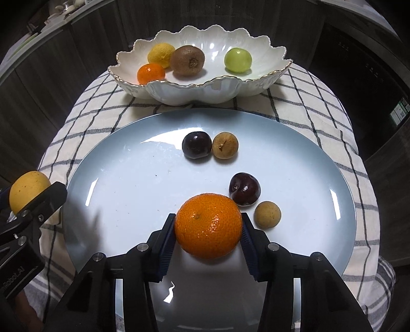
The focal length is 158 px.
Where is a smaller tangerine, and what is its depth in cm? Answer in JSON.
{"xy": [151, 74], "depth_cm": 19.2}
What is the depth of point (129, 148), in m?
0.16
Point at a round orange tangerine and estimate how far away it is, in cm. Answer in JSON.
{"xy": [209, 225], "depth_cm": 9.2}
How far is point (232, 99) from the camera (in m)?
0.21
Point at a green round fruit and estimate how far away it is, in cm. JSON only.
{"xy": [237, 61], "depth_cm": 20.6}
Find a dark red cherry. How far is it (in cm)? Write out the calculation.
Location: (244, 189)
Edges: (232, 177), (255, 201)
Span in the image = √((255 − 232)² + (201 − 177)²) = 33 px
True span ≈ 2.8 cm
Depth = focal length × true span / span in the image = 158 × 2.8 / 33 = 13.4 cm
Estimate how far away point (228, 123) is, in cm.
17.1
